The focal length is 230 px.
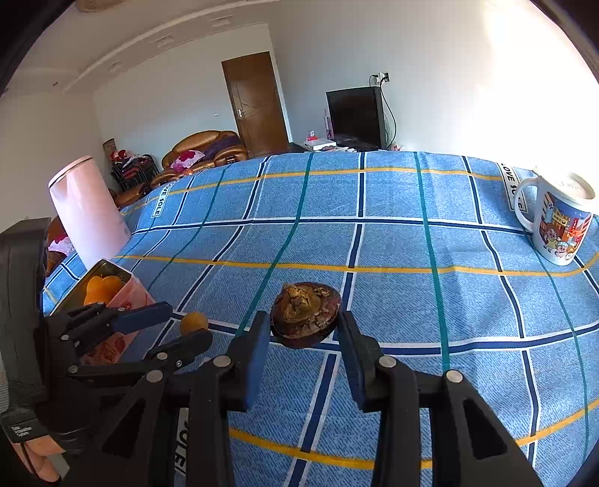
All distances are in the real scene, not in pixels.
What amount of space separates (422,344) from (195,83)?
14.811 ft

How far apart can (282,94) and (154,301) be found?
4.500 m

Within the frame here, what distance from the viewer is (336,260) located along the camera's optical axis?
221 mm

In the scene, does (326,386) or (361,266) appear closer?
(326,386)

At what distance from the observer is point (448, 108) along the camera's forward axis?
2.655ft

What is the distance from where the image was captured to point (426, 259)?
19.6 centimetres

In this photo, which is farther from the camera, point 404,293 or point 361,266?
point 361,266

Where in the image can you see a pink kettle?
[88, 212]

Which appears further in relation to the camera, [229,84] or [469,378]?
[229,84]

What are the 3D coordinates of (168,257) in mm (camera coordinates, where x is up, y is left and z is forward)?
(1, 190, 289)

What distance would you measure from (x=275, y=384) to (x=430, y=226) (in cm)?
22.5

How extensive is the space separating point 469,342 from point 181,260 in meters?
0.320

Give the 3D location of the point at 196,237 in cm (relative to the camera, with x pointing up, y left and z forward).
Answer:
(3.0, 15.6, 31.5)

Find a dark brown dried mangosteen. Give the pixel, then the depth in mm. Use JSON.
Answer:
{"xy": [304, 314], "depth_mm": 115}

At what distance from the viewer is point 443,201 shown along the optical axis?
24.1cm

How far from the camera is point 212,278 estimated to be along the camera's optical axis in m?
0.233

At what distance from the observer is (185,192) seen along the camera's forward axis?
0.381 metres

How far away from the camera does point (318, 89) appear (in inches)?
83.71

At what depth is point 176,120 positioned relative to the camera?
3060 mm
